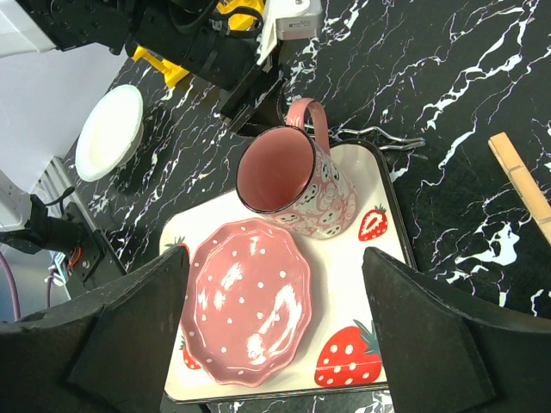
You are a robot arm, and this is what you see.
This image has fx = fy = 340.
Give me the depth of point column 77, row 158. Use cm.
69
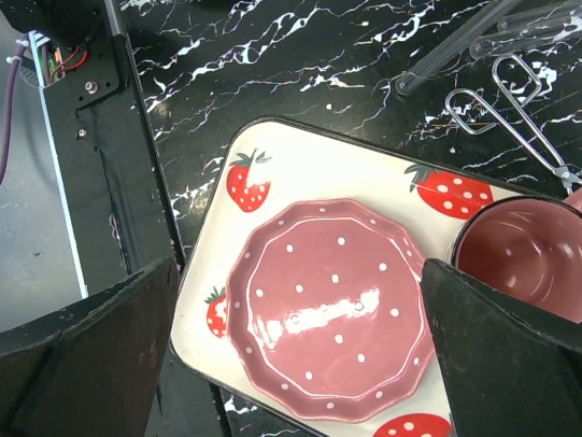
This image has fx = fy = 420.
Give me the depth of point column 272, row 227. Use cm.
40
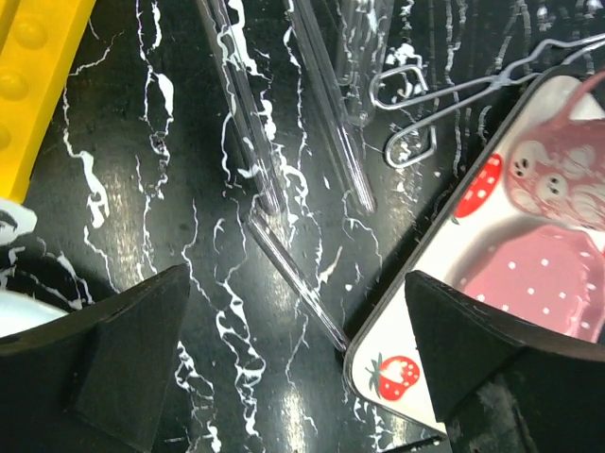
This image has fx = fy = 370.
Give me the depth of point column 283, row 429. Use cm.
35
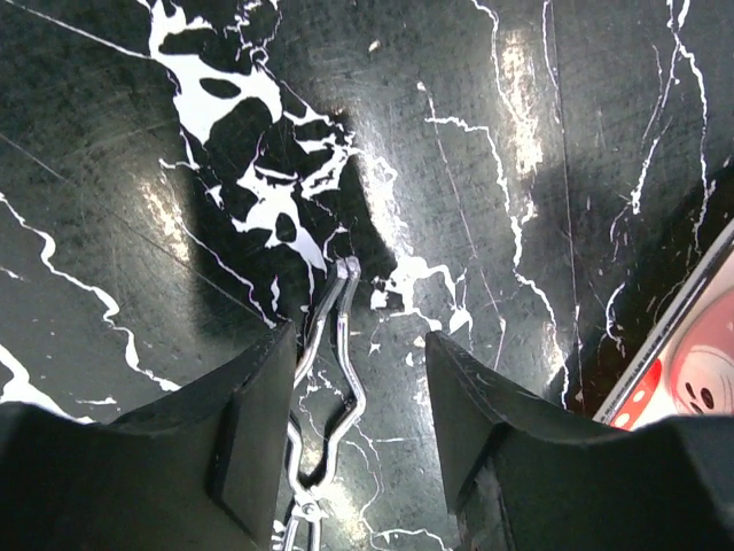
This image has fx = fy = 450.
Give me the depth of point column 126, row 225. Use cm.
13
